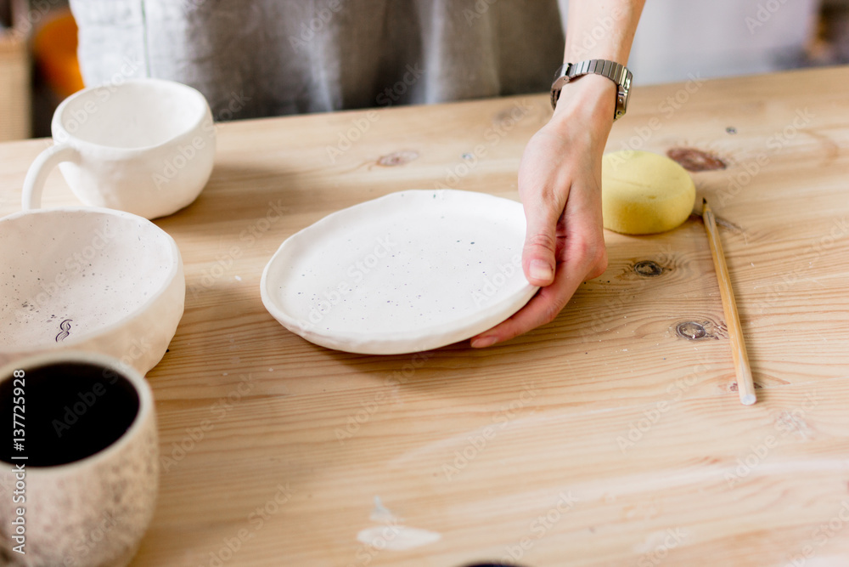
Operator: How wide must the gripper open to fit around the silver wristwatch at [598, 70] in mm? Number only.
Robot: 60
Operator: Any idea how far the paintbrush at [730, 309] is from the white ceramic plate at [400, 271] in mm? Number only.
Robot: 227
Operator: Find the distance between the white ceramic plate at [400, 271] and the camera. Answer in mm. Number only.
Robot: 656
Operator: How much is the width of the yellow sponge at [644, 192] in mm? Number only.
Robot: 71
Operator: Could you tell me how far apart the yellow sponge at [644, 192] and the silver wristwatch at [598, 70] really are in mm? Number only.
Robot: 106
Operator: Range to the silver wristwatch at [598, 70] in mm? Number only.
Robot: 728
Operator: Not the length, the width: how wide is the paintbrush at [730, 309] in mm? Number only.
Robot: 7
